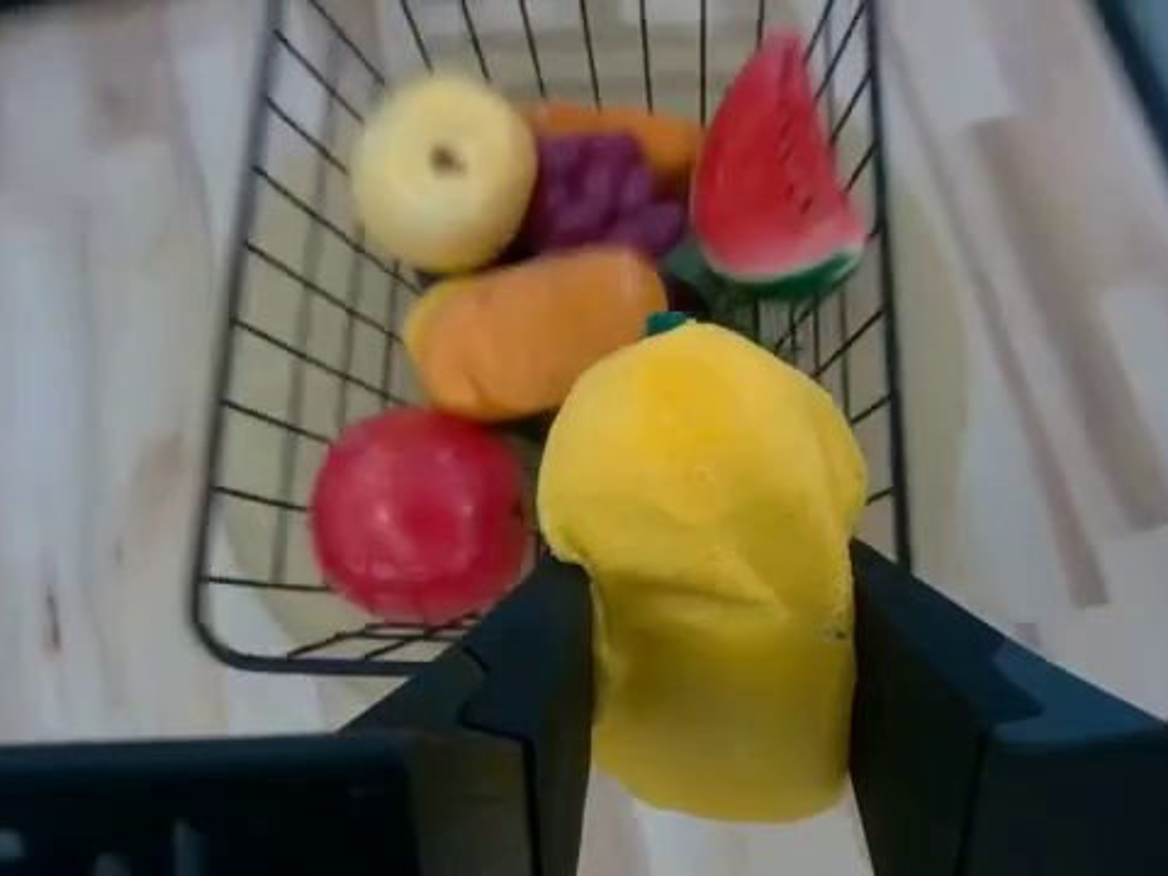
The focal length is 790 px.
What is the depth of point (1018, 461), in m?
0.356
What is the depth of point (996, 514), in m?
0.352
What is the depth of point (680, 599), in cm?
9.0
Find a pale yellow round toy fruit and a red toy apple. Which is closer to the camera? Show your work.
Pale yellow round toy fruit: pixel (444, 169), depth ≈ 30.4 cm
Red toy apple: pixel (419, 509), depth ≈ 27.4 cm
Depths: 27.4 < 30.4
Closer to the camera: red toy apple
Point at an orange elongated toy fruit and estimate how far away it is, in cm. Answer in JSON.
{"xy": [534, 329], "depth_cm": 27.3}
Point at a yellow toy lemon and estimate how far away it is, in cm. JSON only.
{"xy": [709, 560], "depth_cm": 8.9}
